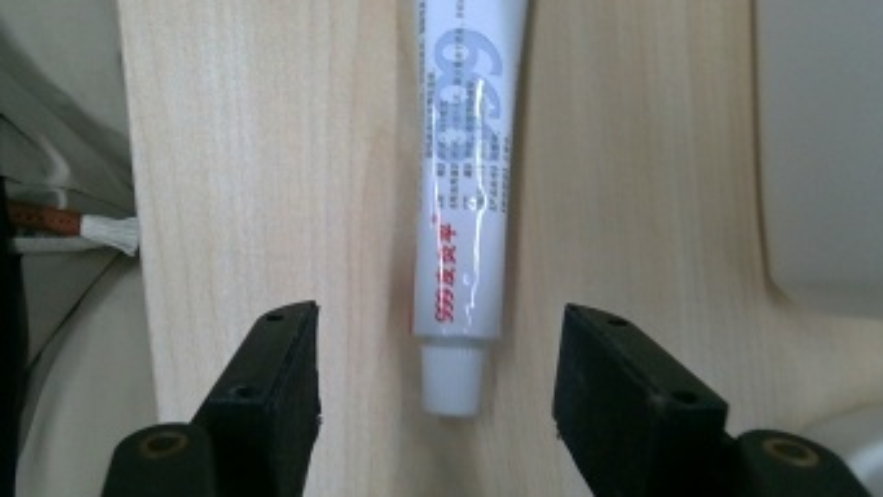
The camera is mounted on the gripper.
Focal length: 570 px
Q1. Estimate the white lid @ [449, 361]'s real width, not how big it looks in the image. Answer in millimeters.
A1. approx. 13 millimeters

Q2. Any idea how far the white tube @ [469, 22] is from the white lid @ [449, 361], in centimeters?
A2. approx. 7.9 centimeters

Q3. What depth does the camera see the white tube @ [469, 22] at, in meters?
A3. approx. 0.131 meters

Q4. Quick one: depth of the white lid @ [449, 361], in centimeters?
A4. approx. 12.9 centimeters

